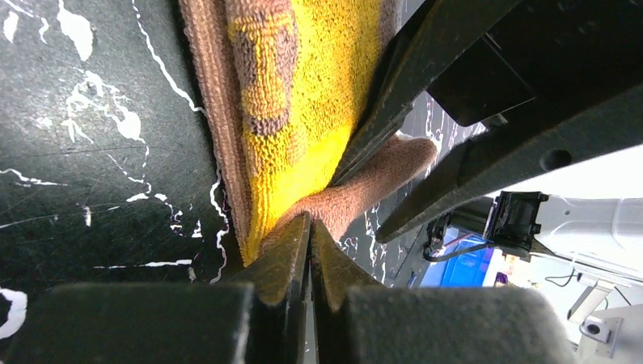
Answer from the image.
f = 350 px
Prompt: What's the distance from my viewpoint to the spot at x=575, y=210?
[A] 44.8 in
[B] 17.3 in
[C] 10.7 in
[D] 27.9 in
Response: B

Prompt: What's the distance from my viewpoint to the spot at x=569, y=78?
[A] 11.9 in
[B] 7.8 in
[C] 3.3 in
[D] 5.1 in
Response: D

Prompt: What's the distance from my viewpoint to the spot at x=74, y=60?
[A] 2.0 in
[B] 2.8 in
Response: B

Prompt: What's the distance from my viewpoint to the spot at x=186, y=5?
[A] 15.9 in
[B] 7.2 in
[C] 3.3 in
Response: C

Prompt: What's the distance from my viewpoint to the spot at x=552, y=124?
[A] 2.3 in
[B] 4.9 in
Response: B

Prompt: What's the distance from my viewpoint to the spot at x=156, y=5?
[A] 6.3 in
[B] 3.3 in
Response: B

